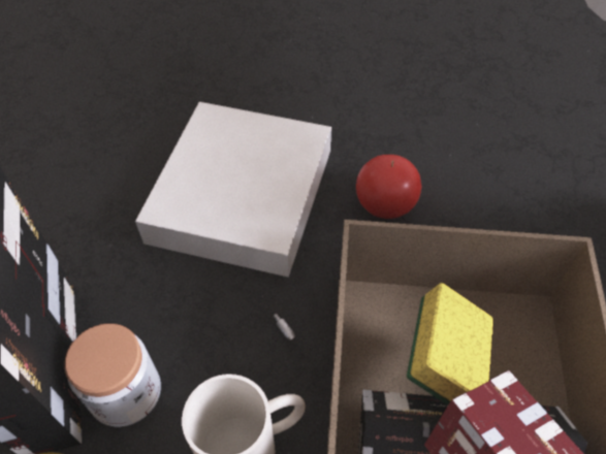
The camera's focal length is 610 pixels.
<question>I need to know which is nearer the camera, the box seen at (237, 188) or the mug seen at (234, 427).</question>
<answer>The mug is closer.</answer>
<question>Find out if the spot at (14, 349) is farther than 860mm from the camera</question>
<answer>Nope</answer>
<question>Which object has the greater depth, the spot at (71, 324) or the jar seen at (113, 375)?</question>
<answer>The spot at (71, 324) is further.</answer>
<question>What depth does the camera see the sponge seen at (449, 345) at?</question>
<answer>I'd say 568mm.</answer>
